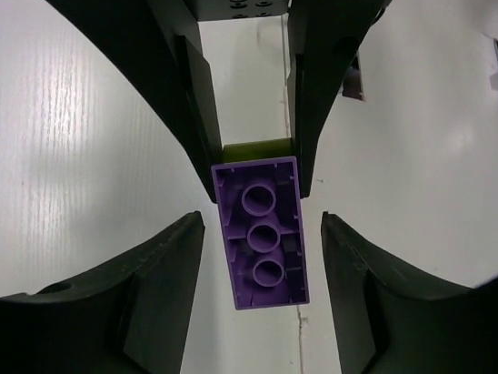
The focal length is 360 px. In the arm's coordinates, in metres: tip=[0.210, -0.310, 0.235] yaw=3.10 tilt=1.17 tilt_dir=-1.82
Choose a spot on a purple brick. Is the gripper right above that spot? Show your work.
Purple brick: pixel (258, 191)
Where the gripper would land: (260, 222)
Error right in the picture ≈ -0.004 m
Error up in the picture ≈ 0.012 m
Picture right, in the arm's axes = (cos(yaw), sin(yaw)) = (cos(3.10), sin(3.10)) = (-0.999, 0.042)
Picture up, in the arm's axes = (-sin(yaw), cos(yaw)) = (-0.042, -0.999)
Move = error right × picture right + error up × picture up = -0.004 × (-0.999, 0.042) + 0.012 × (-0.042, -0.999) = (0.003, -0.012) m
Target = tip + move = (0.210, -0.310) + (0.003, -0.012) = (0.213, -0.322) m
Length of the move = √(0.003² + (-0.012)²) = 0.012 m
Lined up (within 0.02 m)? 0.012 < 0.02, so yes
